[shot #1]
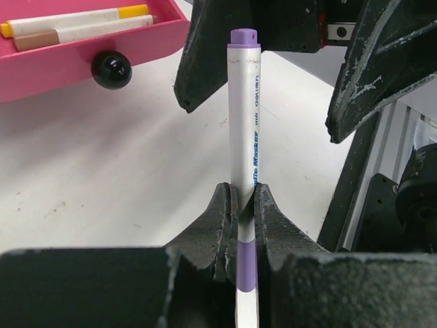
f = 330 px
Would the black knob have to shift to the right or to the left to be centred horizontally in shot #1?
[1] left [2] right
2
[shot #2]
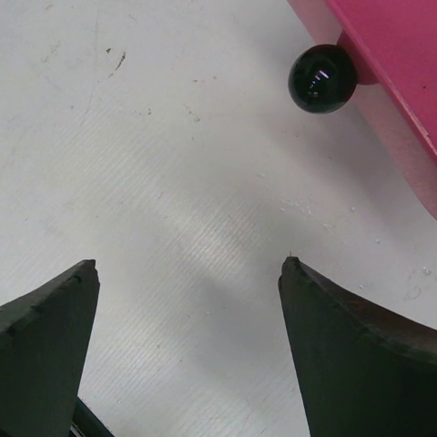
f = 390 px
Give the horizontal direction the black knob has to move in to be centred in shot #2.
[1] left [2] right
1
